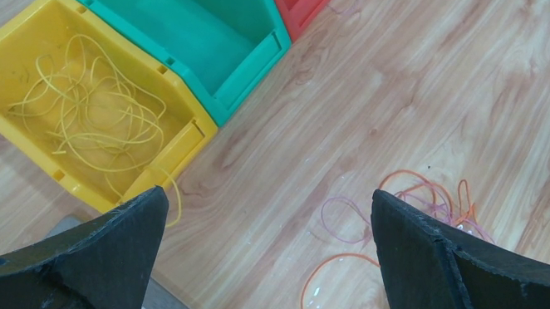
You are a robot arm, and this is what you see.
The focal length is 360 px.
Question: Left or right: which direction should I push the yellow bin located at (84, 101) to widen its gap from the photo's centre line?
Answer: left

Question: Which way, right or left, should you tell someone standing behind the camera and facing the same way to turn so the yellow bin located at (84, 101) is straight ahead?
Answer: left

